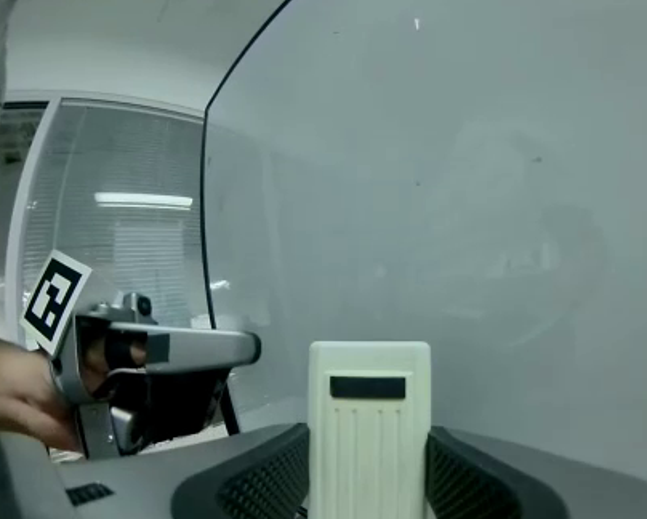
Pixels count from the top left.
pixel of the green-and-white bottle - not found
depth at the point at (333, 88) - 0.247 m
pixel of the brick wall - can't see any brick wall
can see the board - yes
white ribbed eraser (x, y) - (370, 455)
